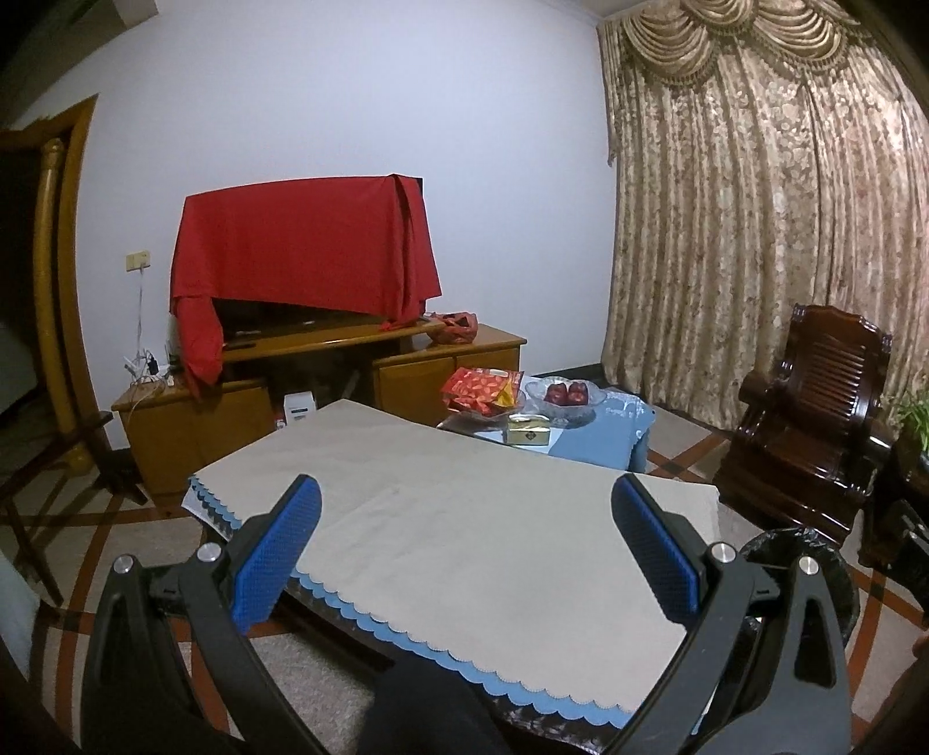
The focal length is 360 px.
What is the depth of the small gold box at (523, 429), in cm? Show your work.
Physical size ≈ 12.9 cm
Opposite edges: (504, 429), (550, 430)
Size in pixels = √((550 - 504)² + (430 - 429)²) = 46 px
Distance from the camera = focal length × physical size / size in pixels = 360 × 12.9 / 46 = 101.0 cm
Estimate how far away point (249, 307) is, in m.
1.38
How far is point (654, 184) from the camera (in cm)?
215.4
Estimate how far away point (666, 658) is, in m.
0.35
